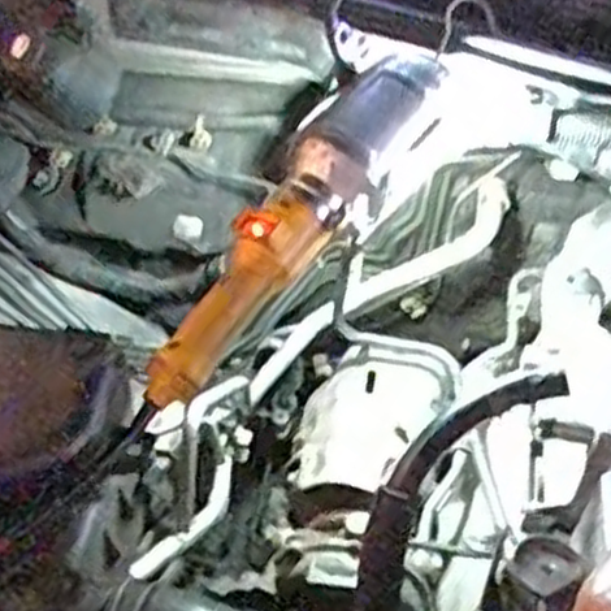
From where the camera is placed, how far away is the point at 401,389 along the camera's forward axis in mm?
843

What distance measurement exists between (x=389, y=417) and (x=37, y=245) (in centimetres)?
43.7

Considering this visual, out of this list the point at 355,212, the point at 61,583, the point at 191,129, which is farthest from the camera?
the point at 191,129

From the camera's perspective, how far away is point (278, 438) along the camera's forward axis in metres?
1.101

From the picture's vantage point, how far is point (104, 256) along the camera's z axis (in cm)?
103.9

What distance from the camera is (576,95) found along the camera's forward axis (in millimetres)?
726

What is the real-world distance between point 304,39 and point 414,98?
17.3 cm

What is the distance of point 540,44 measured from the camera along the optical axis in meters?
0.720

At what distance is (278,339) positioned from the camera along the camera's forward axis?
993mm

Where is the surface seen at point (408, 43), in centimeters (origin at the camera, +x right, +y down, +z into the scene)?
(7.5, -19.1, 72.6)

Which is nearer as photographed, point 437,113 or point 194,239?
point 437,113

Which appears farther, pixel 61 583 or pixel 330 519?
pixel 330 519

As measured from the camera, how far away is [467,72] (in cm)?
70.1

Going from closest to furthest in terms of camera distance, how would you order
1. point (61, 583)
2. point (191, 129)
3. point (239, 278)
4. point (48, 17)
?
1. point (61, 583)
2. point (239, 278)
3. point (48, 17)
4. point (191, 129)

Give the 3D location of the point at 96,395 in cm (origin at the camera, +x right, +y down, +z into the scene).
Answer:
(-12.0, 5.2, 57.3)

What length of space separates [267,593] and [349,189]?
0.289 meters

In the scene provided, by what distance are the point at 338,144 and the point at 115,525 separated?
0.285m

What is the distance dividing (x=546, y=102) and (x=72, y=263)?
543 millimetres

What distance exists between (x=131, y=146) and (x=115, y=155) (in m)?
0.020

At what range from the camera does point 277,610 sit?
70.5 centimetres

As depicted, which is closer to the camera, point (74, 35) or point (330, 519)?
point (330, 519)

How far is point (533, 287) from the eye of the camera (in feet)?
2.953

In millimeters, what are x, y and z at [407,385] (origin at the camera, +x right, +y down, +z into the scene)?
(88, 69, 852)
